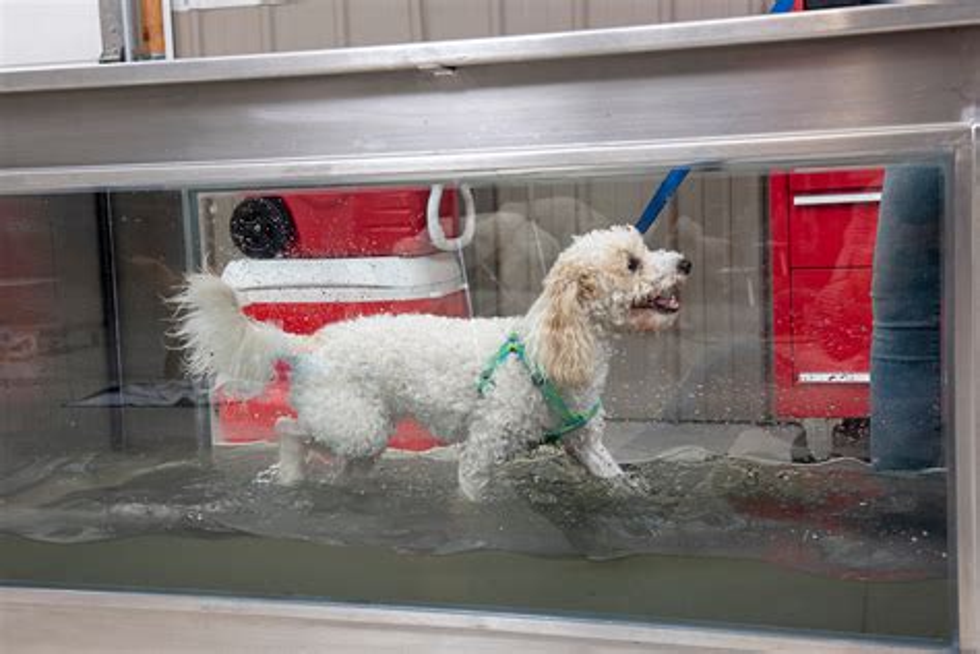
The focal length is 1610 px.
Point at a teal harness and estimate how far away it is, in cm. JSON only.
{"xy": [542, 385], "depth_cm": 226.4}
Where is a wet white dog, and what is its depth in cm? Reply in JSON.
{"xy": [449, 365], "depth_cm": 229.3}
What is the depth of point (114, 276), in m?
2.431
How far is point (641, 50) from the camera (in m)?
2.028
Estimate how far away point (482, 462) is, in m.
2.282
